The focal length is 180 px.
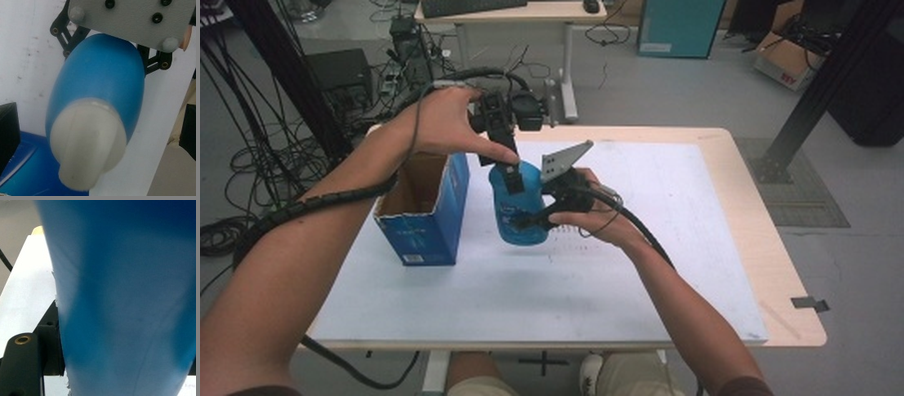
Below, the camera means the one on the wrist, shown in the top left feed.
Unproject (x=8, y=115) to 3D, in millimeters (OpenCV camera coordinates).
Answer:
(-43, 9, 82)

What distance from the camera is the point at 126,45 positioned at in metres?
0.112

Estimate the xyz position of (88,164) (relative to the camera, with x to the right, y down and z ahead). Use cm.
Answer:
(-0.4, 2.9, 7.8)

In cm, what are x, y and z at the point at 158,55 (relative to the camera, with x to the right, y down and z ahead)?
(5.3, -3.7, 16.3)

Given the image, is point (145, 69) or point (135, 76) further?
point (145, 69)

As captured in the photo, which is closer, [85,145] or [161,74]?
[85,145]

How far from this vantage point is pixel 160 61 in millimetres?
157

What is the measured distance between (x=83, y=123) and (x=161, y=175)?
1250 mm

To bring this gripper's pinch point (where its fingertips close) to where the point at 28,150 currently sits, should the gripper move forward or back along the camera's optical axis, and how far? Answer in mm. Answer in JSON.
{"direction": "forward", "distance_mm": 168}

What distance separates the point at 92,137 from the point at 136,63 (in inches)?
2.20

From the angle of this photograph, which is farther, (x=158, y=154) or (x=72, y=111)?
(x=158, y=154)

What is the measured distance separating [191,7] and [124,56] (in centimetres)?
3.9

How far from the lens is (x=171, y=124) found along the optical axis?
1.159 ft

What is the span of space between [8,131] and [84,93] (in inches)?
1.65

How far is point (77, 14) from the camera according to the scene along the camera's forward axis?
85 mm

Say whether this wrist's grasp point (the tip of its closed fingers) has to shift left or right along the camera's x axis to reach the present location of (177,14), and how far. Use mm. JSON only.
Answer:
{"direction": "right", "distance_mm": 36}

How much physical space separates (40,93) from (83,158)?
0.271m

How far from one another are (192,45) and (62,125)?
0.320 m

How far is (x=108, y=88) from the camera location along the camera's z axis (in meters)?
0.094

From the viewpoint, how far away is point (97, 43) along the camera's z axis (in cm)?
11.0

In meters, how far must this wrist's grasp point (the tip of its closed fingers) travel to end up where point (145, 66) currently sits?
0.072

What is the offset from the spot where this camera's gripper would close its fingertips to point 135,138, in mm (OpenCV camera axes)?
(74, 72, 241)

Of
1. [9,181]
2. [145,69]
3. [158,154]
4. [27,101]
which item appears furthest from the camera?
[158,154]

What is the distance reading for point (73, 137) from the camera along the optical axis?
0.258 feet

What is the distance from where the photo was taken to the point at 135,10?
83 mm

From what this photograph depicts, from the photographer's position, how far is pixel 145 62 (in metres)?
0.159

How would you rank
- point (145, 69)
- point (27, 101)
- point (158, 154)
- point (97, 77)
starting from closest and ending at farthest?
point (97, 77) → point (145, 69) → point (27, 101) → point (158, 154)
